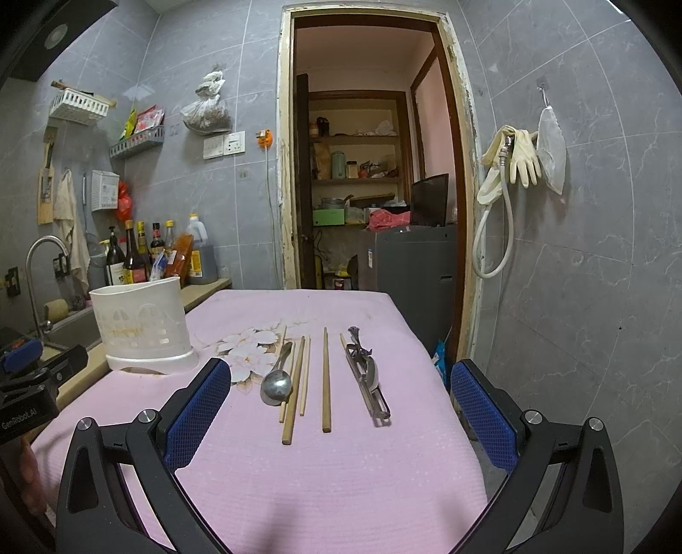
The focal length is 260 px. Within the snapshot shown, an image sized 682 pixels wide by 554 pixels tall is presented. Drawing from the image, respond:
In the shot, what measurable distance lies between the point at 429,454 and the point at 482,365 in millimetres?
1025

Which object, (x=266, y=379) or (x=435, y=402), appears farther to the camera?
(x=266, y=379)

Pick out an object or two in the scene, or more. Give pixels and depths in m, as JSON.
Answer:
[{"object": "spoon", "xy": [277, 382], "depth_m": 0.275}, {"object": "wooden chopsticks", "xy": [326, 379], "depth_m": 0.299}, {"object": "pink cloth", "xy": [316, 473], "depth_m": 0.168}, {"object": "metal utensils", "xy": [368, 375], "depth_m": 0.248}]

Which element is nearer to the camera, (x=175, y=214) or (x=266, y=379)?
(x=266, y=379)

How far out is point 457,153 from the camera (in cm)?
90.9

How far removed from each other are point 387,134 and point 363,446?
2.247 meters

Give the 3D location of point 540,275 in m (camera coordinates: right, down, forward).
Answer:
(0.654, -0.030, 0.664)

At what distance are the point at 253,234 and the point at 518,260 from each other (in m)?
0.965

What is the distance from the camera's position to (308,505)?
13.7 centimetres

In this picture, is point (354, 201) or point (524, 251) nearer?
point (524, 251)

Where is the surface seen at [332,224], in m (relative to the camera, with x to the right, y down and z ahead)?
(-0.043, -0.470, 2.007)

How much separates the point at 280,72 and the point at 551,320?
4.213ft

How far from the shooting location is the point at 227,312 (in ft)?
1.790

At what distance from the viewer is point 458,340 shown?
105.3 centimetres

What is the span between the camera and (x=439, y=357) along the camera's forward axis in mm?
1258

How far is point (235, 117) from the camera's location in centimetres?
78.0

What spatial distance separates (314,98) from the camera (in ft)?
5.984

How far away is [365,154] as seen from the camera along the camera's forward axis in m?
2.056
